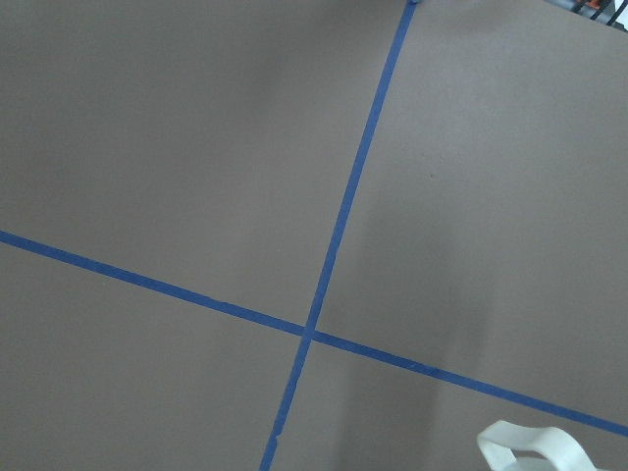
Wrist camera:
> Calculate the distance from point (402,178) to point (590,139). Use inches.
8.0in
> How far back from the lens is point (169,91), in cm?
44.0cm
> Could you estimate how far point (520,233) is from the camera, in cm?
46.4cm
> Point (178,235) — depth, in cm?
43.6cm
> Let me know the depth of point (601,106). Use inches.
18.7in
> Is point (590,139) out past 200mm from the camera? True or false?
true
